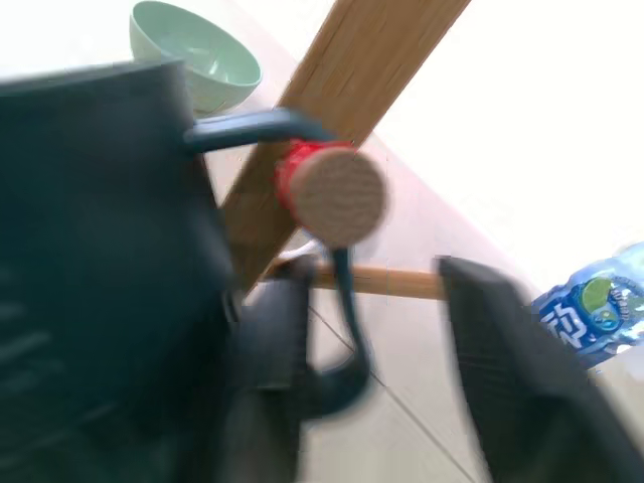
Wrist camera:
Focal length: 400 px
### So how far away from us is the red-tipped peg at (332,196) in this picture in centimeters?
About 7 centimeters from the camera.

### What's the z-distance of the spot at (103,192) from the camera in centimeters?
It's roughly 5 centimeters from the lens.

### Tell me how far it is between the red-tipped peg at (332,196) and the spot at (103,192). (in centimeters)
Around 4 centimeters.

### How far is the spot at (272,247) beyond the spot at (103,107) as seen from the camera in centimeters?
6 centimeters, approximately.

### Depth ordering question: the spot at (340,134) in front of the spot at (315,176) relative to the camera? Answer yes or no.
No.

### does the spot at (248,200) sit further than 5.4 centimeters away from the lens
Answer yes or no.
Yes.

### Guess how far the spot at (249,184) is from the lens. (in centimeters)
Maybe 10 centimeters.

